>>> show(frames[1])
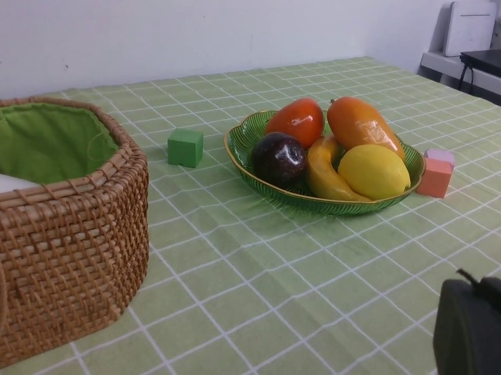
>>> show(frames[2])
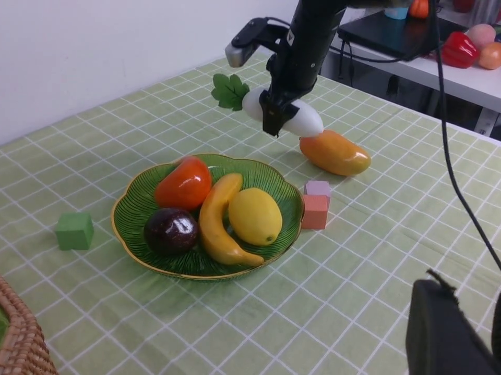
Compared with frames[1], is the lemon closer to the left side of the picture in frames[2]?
yes
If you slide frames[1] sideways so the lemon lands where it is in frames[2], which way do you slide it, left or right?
left
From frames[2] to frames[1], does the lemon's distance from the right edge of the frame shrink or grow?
shrink
